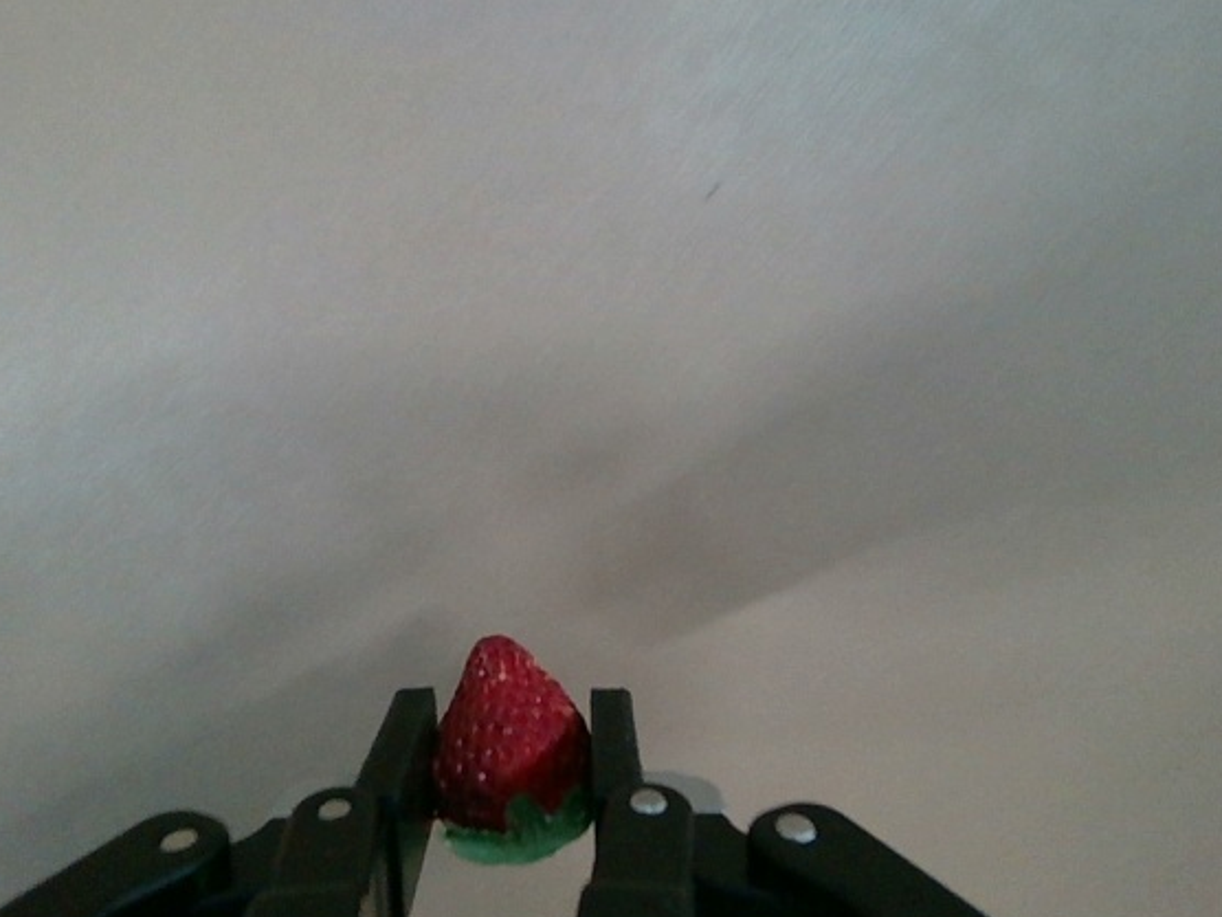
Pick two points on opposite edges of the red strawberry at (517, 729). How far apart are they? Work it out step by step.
Physical size ≈ 3.2 cm
Opposite edges: (500, 831), (530, 653)
Size in pixels = √((530 − 500)² + (831 − 653)²) = 181 px
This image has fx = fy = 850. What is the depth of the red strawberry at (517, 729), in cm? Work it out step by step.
Depth = focal length × physical size ÷ size in pixels = 850 × 3.2 ÷ 181 = 15.0 cm
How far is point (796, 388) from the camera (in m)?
0.21
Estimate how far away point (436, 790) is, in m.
0.15
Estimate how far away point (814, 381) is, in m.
0.21
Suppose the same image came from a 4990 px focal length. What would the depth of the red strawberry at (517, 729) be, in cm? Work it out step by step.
Depth = focal length × physical size ÷ size in pixels = 4990 × 3.2 ÷ 181 = 88.2 cm
